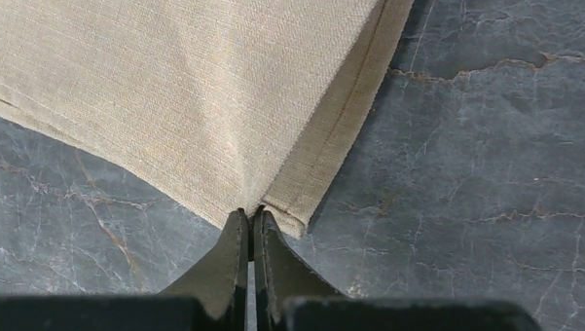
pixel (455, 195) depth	17.7 centimetres
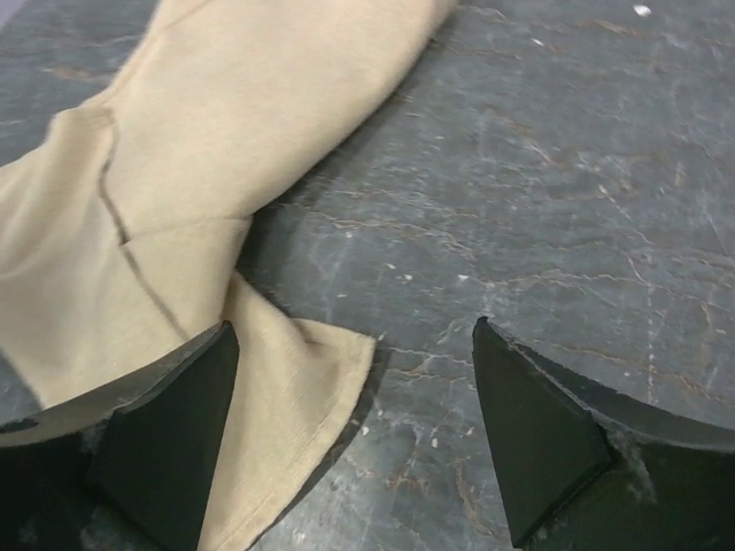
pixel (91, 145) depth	32.8 centimetres
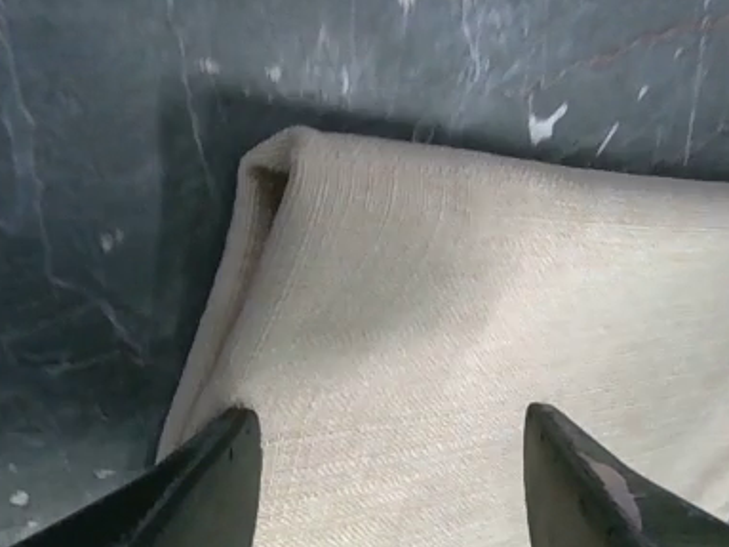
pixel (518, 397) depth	19.9 centimetres
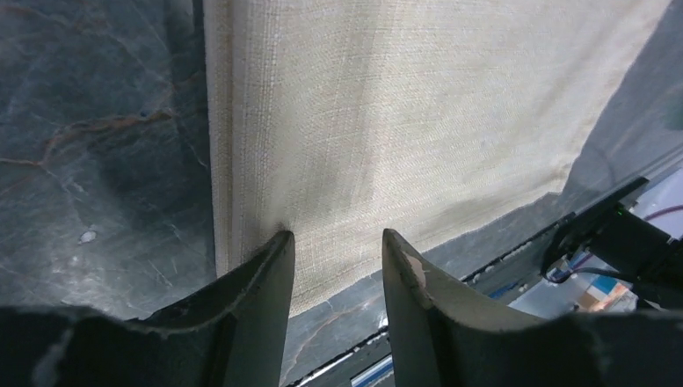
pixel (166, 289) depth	13.2 centimetres
